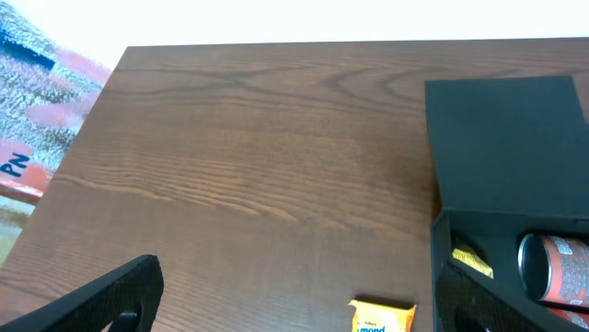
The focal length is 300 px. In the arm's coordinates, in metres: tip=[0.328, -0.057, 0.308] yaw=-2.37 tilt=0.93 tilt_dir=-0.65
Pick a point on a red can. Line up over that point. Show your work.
Red can: pixel (553, 256)
Where the gripper would land: (345, 304)
Offset right in the image: about 0.206 m
Offset up in the image: about 0.038 m
Image right, in the arm's axes = (cos(yaw), sin(yaw)) = (cos(-2.37), sin(-2.37)) = (-0.717, -0.697)
Image up, in the arm's axes = (-sin(yaw), cos(yaw)) = (0.697, -0.717)
Move = offset right * image right + offset up * image up = 0.206 * (-0.717, -0.697) + 0.038 * (0.697, -0.717) = (-0.121, -0.171) m
Target = tip + move = (0.328, -0.057) + (-0.121, -0.171) = (0.207, -0.228) m
Length of the move = sqrt((-0.121)^2 + (-0.171)^2) = 0.209 m
Lined up to begin with (within 0.02 m)? 0.209 >= 0.02, so no
